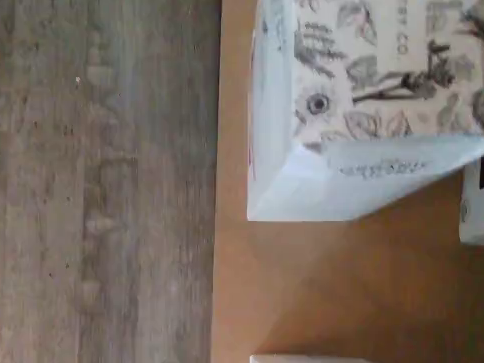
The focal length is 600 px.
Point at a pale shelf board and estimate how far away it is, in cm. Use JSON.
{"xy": [323, 289], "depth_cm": 35.8}
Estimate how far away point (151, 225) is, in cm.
43.4
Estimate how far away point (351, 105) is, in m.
0.179
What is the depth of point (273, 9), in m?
0.223
